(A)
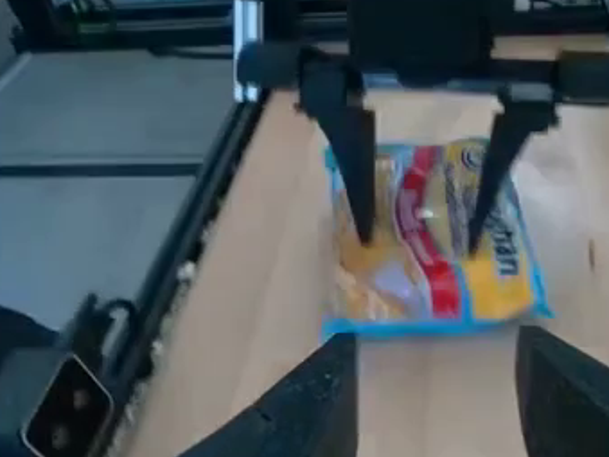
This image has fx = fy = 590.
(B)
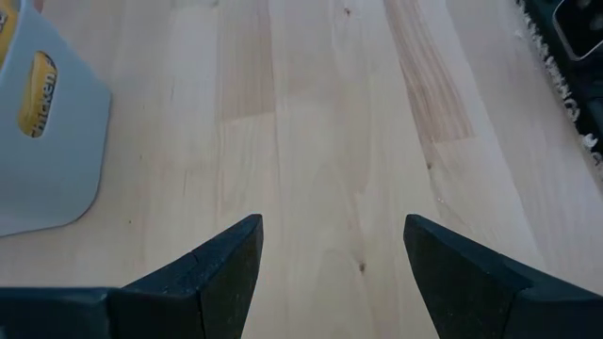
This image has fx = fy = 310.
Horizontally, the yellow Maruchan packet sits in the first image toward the right.
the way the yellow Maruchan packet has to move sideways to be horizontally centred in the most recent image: right.
